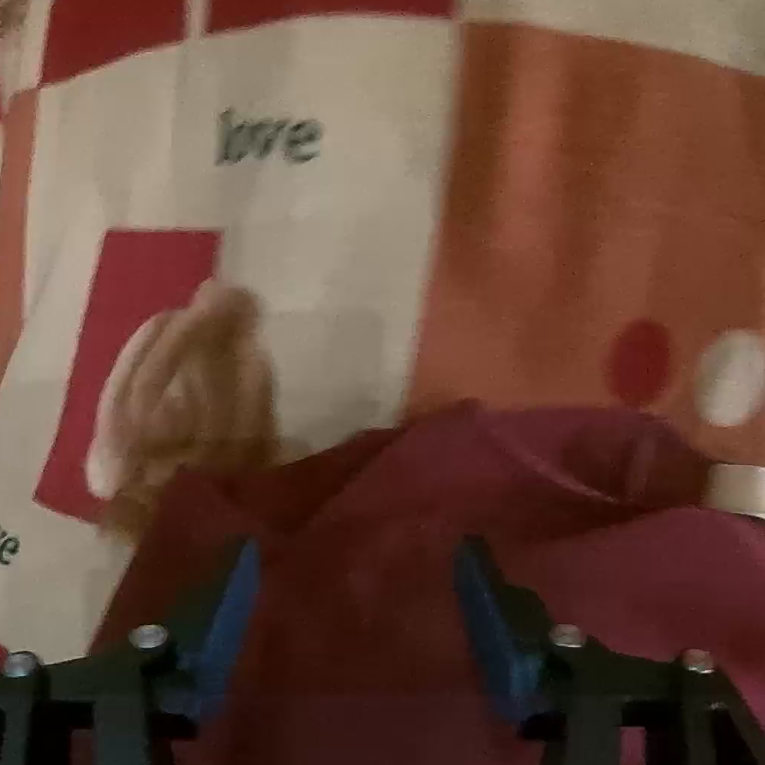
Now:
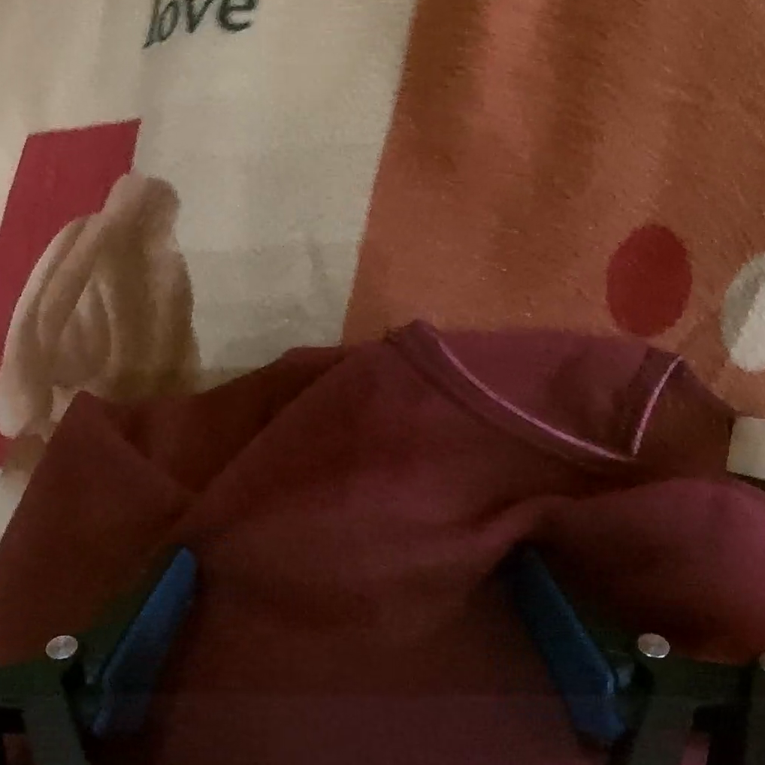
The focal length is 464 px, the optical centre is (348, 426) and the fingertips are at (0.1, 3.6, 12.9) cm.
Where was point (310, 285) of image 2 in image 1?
[372, 379]
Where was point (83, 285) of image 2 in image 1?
[174, 371]
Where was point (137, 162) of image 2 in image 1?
[220, 268]
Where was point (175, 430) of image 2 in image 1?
[269, 496]
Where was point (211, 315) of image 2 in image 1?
[291, 403]
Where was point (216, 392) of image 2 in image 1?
[300, 464]
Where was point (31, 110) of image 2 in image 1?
[108, 206]
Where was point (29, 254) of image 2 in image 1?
[117, 338]
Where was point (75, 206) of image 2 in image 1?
[161, 300]
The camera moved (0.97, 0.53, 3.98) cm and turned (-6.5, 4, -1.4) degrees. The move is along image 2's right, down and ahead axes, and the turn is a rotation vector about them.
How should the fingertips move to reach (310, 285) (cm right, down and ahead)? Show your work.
Match in image 1: (372, 379)
Lens distortion: too large to triangulate
Estimated depth ≈ 14.5 cm
Right of the camera = (x − centre x) × depth ÷ focal length = (310 − 348) × 14.5 ÷ 464 = -1.2 cm
Down from the camera = (y − centre y) × depth ÷ focal length = (285 − 426) × 14.5 ÷ 464 = -4.4 cm
From the fingertips = (right, down, depth) − fingertips = (-1.2, -4.4, 14.5) − (0.1, 3.6, 12.9) = (-1.3, -8.0, 1.6) cm
Between the fingers? no
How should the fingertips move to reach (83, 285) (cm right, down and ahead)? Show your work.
Match in image 1: (174, 371)
Lens distortion: too large to triangulate
Estimated depth ≈ 15.7 cm
Right of the camera ≈ -10.5 cm
Down from the camera ≈ -5.6 cm
From the fingertips = (right, down, depth) − fingertips = (-10.5, -5.6, 15.7) − (0.1, 3.6, 12.9) = (-10.6, -9.2, 2.8) cm
Between the fingers? no
